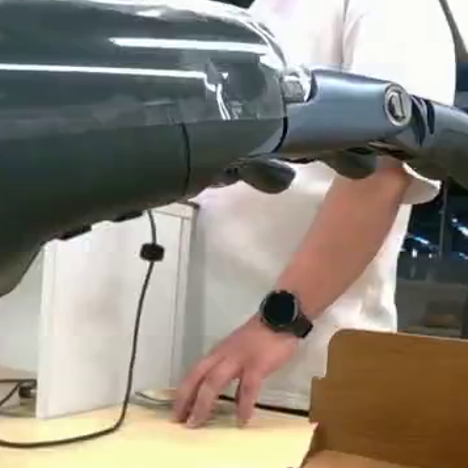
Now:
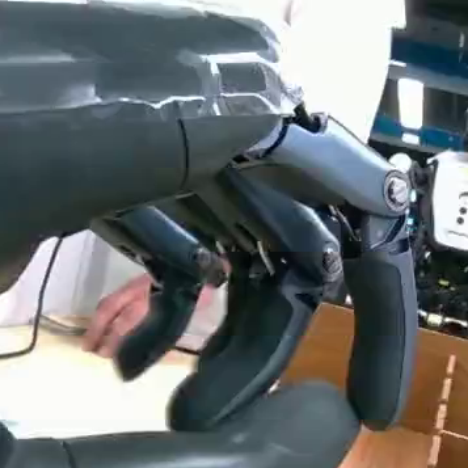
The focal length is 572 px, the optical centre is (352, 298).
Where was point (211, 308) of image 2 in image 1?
[307, 361]
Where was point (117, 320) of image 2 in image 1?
[203, 385]
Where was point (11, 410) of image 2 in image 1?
out of view
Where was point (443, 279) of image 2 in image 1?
out of view
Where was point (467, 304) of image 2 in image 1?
out of view
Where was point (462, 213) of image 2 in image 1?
out of view
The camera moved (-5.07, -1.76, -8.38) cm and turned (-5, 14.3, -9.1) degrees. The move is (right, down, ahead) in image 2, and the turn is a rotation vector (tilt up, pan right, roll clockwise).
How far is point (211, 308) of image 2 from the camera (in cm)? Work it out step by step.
Match in image 1: (307, 361)
Lens distortion: small
With the camera's turn undone = (307, 361) rotated by (5, -14.3, 9.1) degrees = (152, 293)
Disparity in x = 152 - 211 = -59 px
Pixels from centre = 152 - 352 = -200 px
Depth = (focal length · move right - pixels from centre · move ahead) / disparity = (572 · (-5.07) - (-200) · (-8.38)) / (-59) = (-2900.04 - 1676) / (-59) = -4576.04 / (-59) = 77.6 cm
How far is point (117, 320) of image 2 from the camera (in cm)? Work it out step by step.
Match in image 1: (203, 385)
Lens distortion: small
With the camera's turn undone = (203, 385) rotated by (5, -14.3, 9.1) degrees = (29, 302)
Disparity in x = 29 - 117 = -88 px
Pixels from centre = 29 - 352 = -323 px
Depth = (focal length · move right - pixels from centre · move ahead) / disparity = (572 · (-5.07) - (-323) · (-8.38)) / (-88) = (-2900.04 - 2706.74) / (-88) = -5606.78 / (-88) = 63.7 cm
